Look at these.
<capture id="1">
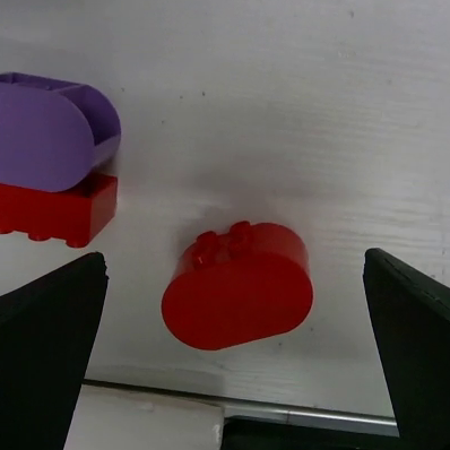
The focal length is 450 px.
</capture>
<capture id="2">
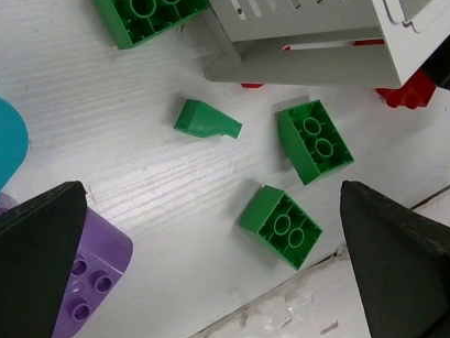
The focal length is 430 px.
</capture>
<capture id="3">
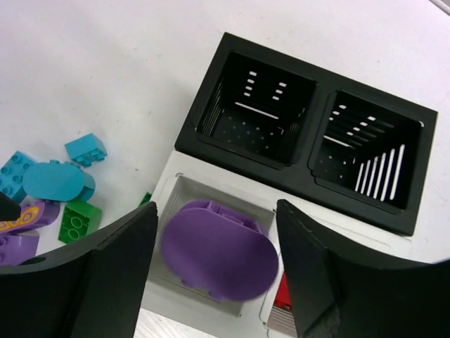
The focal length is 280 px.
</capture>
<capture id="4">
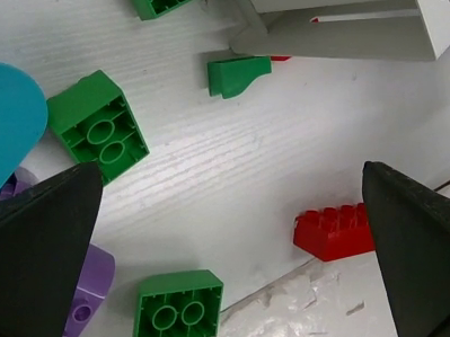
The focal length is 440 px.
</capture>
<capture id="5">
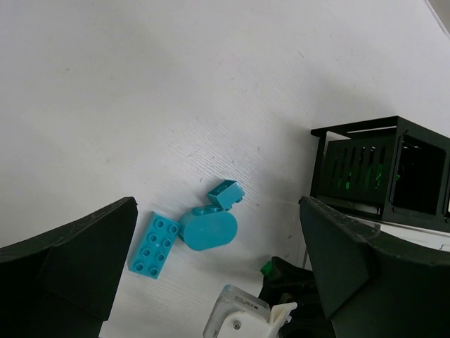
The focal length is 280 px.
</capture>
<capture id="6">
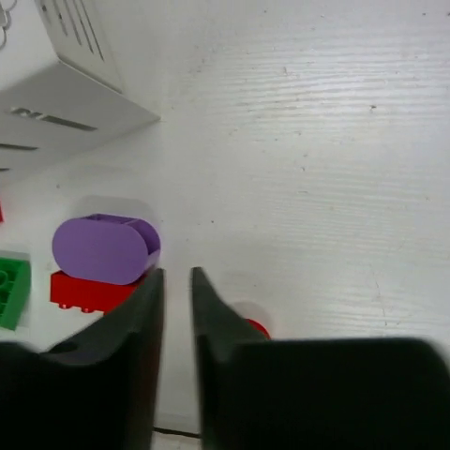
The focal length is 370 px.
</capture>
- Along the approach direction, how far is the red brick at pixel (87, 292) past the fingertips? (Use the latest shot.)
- 39 millimetres.
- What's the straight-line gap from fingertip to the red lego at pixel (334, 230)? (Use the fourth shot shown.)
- 147 millimetres.
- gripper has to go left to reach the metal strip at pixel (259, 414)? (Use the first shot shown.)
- No.
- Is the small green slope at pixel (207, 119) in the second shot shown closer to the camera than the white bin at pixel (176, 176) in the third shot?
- No.
